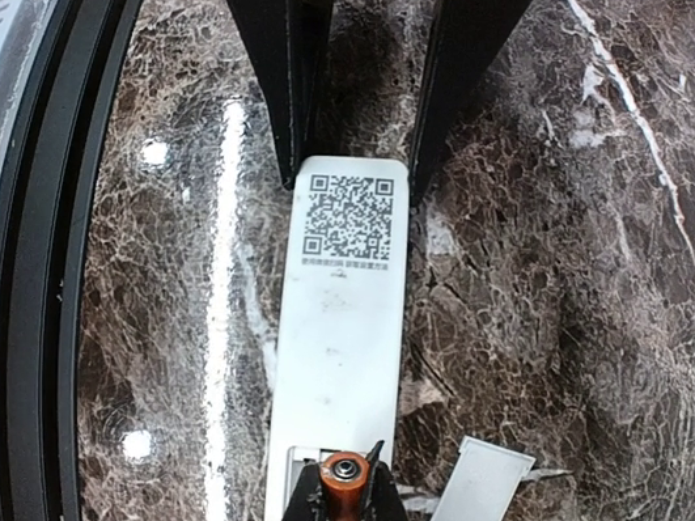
**Question:** What distance is the point at 546,430 from the camera at?
**Answer:** 13.7 centimetres.

**Question:** Does the point at 143,193 sit beyond the 40 centimetres mark from the camera?
**Answer:** Nope.

**Question:** How far into the scene is the point at 215,504, counting from the camera?
**Answer:** 13.6 centimetres.

